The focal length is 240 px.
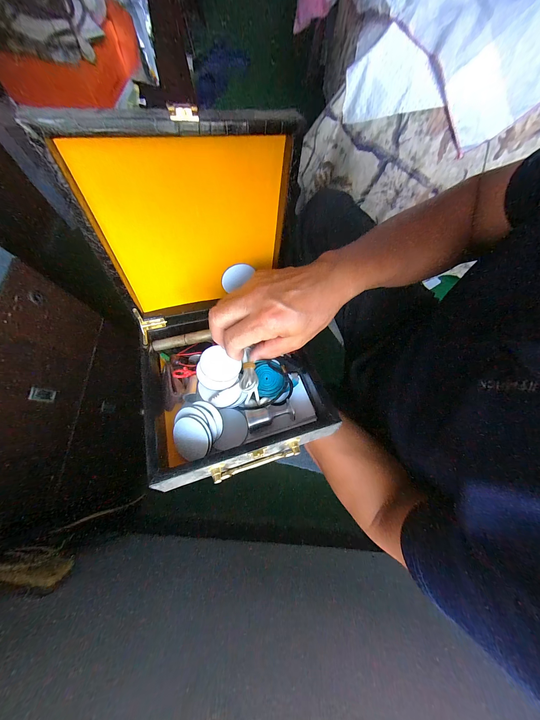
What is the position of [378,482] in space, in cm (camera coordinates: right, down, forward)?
(13.0, 14.7, 28.4)

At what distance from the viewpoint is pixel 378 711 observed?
0.243 metres

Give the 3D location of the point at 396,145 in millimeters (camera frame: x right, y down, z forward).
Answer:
(255, -433, 479)

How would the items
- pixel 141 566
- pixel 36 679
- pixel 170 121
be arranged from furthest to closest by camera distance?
pixel 141 566 → pixel 36 679 → pixel 170 121

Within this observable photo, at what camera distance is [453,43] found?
1.261 ft

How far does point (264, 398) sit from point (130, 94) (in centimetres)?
137.3

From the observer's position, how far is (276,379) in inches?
11.94

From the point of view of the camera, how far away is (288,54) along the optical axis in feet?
2.289

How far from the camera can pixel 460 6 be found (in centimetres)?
36.9

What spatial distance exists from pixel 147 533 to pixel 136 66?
148.0 cm

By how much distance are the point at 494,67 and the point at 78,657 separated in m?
1.012

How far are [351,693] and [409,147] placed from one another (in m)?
0.832

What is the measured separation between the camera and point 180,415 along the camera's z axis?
267 mm

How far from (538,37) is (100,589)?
1.045 meters

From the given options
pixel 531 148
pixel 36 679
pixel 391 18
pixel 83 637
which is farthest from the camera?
pixel 531 148

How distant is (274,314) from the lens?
0.722ft

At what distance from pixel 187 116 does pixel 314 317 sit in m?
0.178

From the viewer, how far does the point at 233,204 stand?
0.244m

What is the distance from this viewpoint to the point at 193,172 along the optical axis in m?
0.208

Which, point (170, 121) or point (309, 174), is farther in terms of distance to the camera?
point (309, 174)

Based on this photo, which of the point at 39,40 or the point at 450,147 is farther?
the point at 39,40

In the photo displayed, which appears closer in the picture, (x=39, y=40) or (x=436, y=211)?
(x=436, y=211)

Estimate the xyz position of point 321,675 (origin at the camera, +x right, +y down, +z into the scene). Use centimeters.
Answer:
(5.7, 35.2, 26.4)
